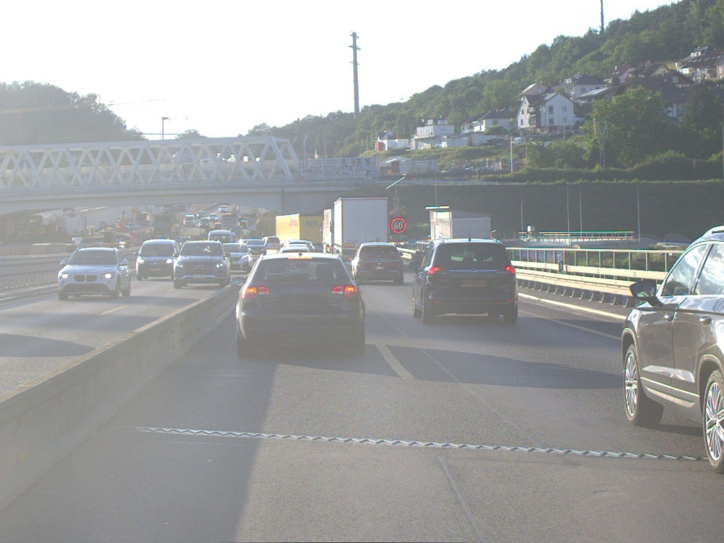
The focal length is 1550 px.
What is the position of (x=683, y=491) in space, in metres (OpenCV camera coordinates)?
(1.97, 1.34, 9.53)

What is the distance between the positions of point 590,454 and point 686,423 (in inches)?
43.0

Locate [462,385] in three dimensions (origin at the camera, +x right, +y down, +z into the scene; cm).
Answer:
(107, 121, 1658)

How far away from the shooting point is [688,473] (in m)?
10.1

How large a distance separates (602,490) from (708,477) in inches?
37.8

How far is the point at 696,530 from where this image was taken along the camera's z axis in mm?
8357

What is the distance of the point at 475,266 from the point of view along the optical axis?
28.5 meters

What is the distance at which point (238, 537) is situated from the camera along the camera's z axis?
8.19 meters

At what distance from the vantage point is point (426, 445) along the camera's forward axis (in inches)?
460

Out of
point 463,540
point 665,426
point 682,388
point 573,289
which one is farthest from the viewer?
point 573,289

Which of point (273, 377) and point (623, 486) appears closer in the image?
point (623, 486)

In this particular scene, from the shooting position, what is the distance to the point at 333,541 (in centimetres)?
799

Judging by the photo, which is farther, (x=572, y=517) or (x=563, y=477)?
(x=563, y=477)

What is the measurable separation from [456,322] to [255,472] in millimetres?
18214

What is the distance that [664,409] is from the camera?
1198 cm

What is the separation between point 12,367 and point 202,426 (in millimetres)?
6865

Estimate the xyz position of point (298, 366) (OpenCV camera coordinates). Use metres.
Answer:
(-0.80, 1.18, 19.39)

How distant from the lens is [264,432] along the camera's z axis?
1264cm

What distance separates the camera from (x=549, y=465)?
1062 centimetres

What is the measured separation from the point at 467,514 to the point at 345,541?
1138 mm

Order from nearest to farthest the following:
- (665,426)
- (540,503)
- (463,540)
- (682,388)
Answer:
1. (463,540)
2. (540,503)
3. (682,388)
4. (665,426)

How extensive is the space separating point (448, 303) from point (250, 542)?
20343 mm

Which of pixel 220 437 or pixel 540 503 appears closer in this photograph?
pixel 540 503
